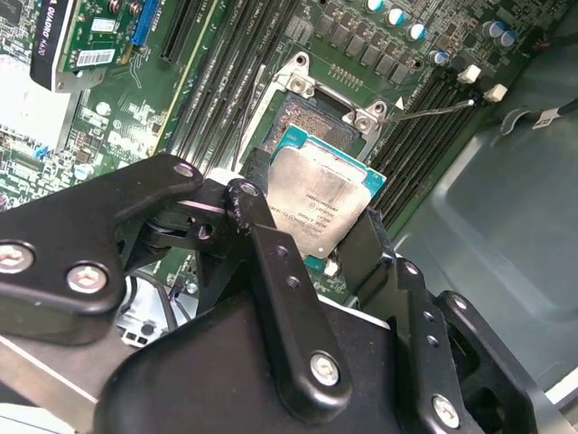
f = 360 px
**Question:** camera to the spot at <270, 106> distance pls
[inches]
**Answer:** 8.7 inches

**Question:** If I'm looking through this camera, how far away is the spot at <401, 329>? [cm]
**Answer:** 9.2 centimetres

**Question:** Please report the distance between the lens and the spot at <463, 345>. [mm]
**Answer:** 106 millimetres

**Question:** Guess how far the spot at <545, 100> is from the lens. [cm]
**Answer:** 18.9 centimetres

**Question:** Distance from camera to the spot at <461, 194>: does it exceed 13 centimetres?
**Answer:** yes

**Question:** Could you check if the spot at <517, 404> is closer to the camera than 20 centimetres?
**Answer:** yes

